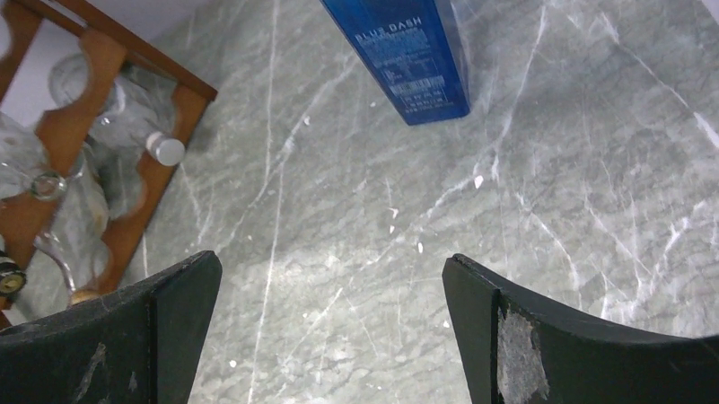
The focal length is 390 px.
Answer right or left: which side of the gripper is the bottle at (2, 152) on in the image?
left
Horizontal position check: is the bottle right or left of the wine rack at (113, 47) in the image?
left
The bottle won't move. To reach it, does the wine rack at (113, 47) go up or down in the image?
down
Picture the gripper moving 45 cm forward the way it points: would its fingertips end up short of the bottle? Answer yes or no.
no
If the camera-carrying gripper advances 13 cm, do the fingertips travel past the point even with the wine rack at (113, 47)? Answer yes or no.
no
